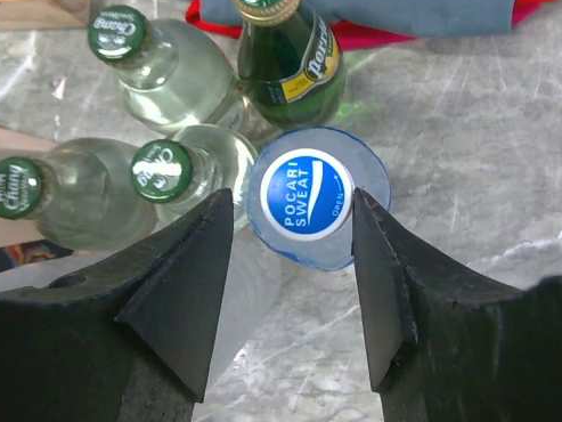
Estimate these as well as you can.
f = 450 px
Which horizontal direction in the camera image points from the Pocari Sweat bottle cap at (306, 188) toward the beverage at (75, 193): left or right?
left
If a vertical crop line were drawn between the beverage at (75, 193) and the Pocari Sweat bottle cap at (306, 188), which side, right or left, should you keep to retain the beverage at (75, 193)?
left
